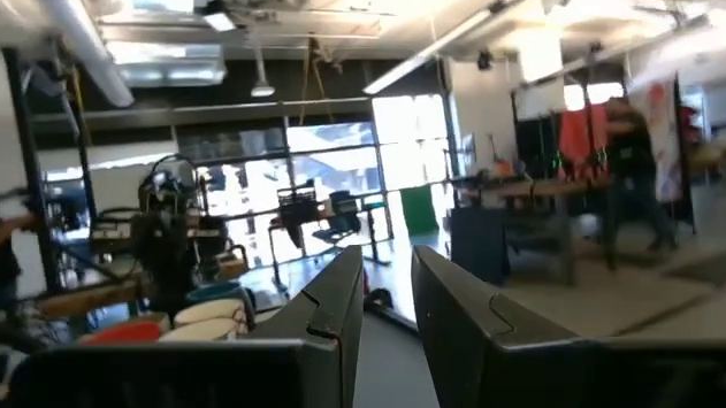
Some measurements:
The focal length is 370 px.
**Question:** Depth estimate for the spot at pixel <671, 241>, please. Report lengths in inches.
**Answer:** 131.8

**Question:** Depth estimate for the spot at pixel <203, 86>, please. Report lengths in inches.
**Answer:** 160.0

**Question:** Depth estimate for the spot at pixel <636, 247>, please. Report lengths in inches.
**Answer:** 134.8

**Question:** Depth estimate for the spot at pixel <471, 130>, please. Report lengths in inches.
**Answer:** 177.6

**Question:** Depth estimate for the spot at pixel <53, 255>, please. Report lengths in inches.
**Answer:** 64.8

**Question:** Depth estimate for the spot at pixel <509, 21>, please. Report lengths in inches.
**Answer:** 156.9

